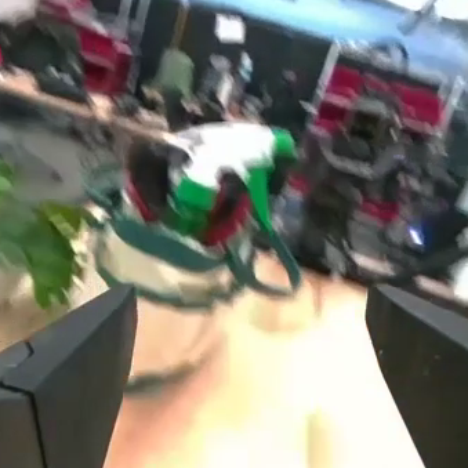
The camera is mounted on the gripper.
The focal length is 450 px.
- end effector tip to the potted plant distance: 27.6 cm
